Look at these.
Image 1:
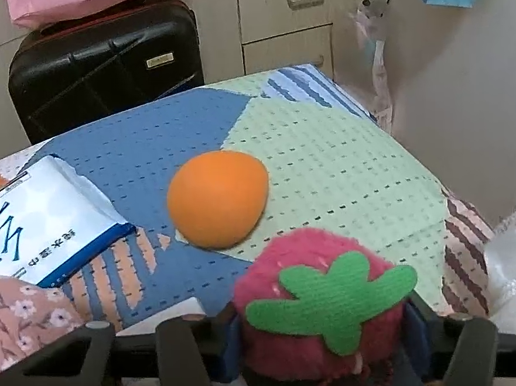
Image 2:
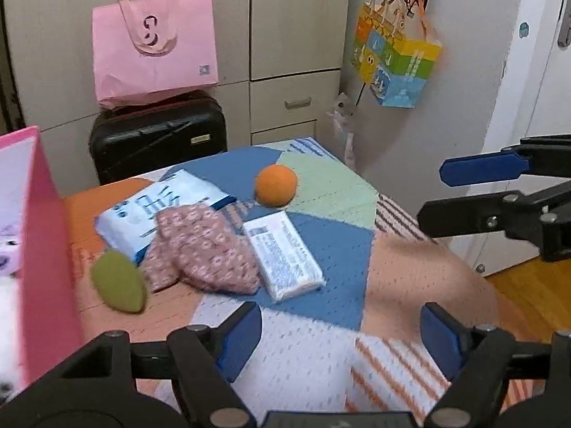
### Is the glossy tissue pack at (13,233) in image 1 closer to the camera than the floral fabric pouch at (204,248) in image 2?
yes

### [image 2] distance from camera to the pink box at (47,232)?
21.9 centimeters

